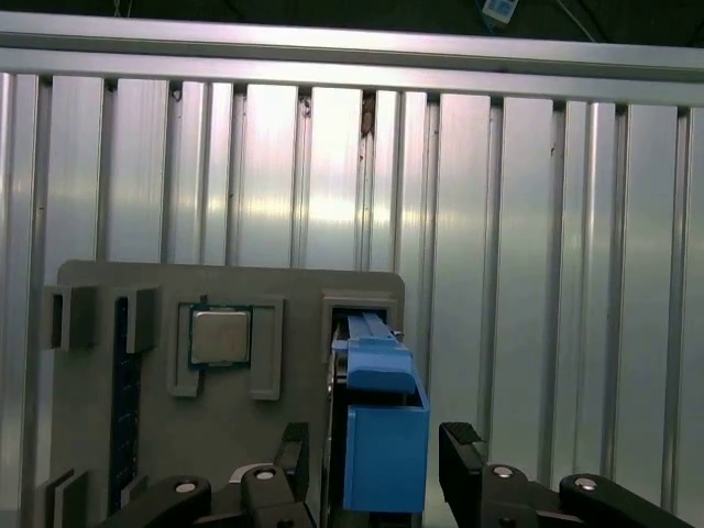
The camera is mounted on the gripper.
Please tell me the depth of the spot at pixel (347, 292) as seen from the camera. Roughly is fine. Answer in a sentence. -> The range from the camera to the spot at pixel (347, 292) is 10 inches.
Please tell me the depth of the spot at pixel (315, 455) as seen from the camera. Roughly is fine. Answer in a sentence. -> The range from the camera to the spot at pixel (315, 455) is 10 inches.
Please tell me the depth of the spot at pixel (134, 440) as seen from the camera. Roughly is fine. Answer in a sentence. -> The range from the camera to the spot at pixel (134, 440) is 10 inches.
Please tell me the depth of the spot at pixel (213, 410) as seen from the camera. Roughly is fine. Answer in a sentence. -> The range from the camera to the spot at pixel (213, 410) is 10 inches.
Please tell me the depth of the spot at pixel (187, 234) as seen from the camera. Roughly is fine. Answer in a sentence. -> The range from the camera to the spot at pixel (187, 234) is 11 inches.
Please tell me the depth of the spot at pixel (317, 228) as seen from the camera. Roughly is fine. Answer in a sentence. -> The range from the camera to the spot at pixel (317, 228) is 11 inches.
What depth would a depth sensor at the camera report for the spot at pixel (655, 165)? Roughly is fine. Answer in a sentence. -> The spot at pixel (655, 165) lies at roughly 11 inches from the camera.
